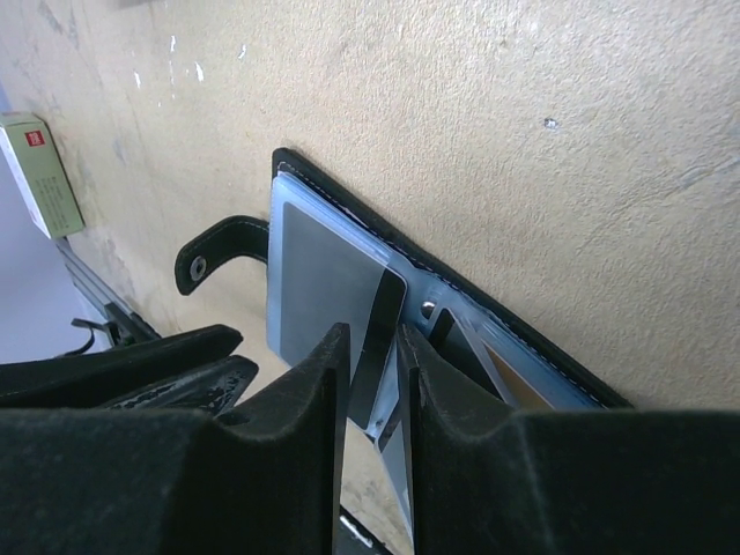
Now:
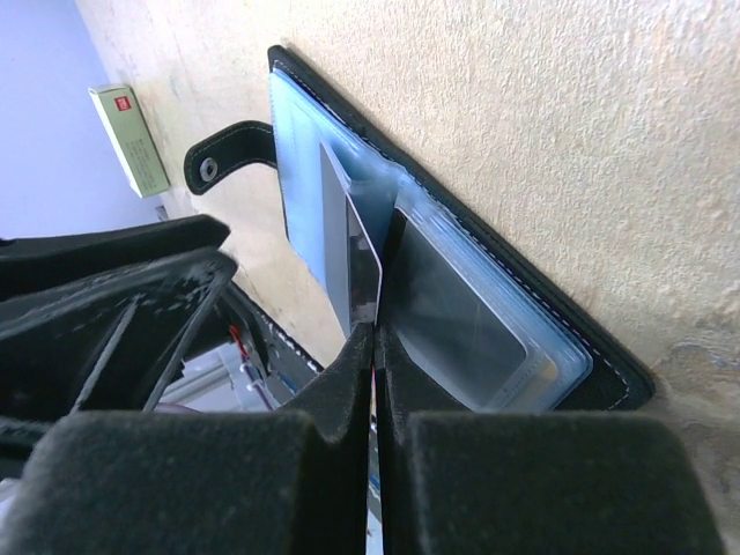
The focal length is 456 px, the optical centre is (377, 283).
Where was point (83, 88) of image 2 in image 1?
out of view
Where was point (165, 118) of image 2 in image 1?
[96, 169]
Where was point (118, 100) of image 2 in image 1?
[29, 134]
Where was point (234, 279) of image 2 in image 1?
[162, 335]
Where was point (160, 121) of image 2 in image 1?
[86, 168]
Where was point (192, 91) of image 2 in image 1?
[147, 166]
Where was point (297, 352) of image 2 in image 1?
hidden
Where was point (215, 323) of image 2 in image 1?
hidden
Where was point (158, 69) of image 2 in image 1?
[99, 127]
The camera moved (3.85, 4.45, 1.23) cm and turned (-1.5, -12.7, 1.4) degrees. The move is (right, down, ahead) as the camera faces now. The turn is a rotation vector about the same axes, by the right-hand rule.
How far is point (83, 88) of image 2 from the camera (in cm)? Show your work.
In image 1: out of view, so can't triangulate
Depth by eye ~ 58.2 cm
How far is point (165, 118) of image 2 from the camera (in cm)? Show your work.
In image 1: (96, 169)
Lens distortion: small
Corrected for the turn = (96, 169) rotated by (1.5, 12.7, -1.4) degrees = (217, 174)
Parallax in y = 174 - 118 = 56 px
Pixels from centre = 174 - 283 = -109 px
Depth = (focal length * move down - pixels from centre * move ahead) / parallax = (456 * 4.45 - (-109) * 1.23) / 56 = (2029.2 - (-134.07)) / 56 = 2163.27 / 56 = 38.6 cm
